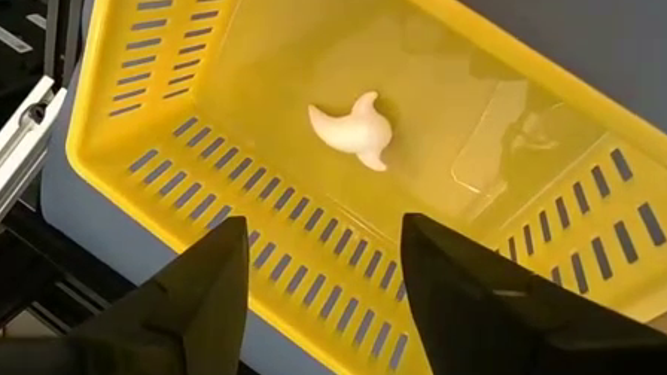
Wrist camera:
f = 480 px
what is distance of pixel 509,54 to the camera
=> Approx. 0.094 m
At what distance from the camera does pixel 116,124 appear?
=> Approx. 0.161 m
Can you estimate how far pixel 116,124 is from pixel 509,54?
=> Approx. 0.127 m
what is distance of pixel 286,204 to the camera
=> Approx. 0.187 m
